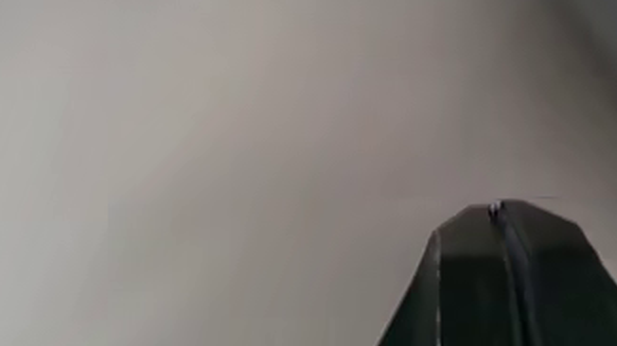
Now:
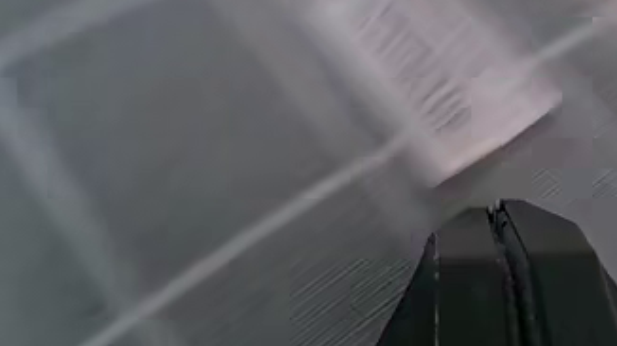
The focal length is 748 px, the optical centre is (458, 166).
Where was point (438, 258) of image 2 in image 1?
on the gripper
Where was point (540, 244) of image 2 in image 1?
on the gripper
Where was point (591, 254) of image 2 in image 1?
on the gripper
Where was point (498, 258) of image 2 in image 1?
on the gripper
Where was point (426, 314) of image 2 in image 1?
on the gripper
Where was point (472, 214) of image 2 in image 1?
on the gripper
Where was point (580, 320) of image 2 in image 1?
on the gripper
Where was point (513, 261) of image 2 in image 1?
on the gripper
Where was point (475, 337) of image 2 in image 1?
on the gripper
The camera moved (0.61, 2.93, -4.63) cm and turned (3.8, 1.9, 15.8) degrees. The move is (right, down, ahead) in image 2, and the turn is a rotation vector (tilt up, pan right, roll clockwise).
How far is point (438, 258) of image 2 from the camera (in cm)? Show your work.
Match in image 1: it moves with the camera, so can't triangulate
Depth by eye ~ 7.8 cm
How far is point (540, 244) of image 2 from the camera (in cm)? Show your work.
Match in image 1: it moves with the camera, so can't triangulate
Depth by eye ~ 7.7 cm
